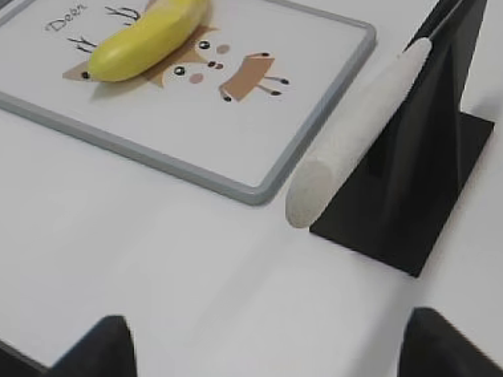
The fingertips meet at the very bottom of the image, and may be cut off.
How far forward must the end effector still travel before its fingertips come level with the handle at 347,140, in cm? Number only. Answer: 16.4
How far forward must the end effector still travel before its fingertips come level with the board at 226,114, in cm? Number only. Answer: 38.6
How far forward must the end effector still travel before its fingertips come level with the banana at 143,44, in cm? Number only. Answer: 41.6
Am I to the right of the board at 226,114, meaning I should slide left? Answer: yes
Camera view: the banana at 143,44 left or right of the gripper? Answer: left
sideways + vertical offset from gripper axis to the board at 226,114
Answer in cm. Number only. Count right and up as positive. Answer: -2.7, -5.2
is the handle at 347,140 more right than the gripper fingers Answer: yes
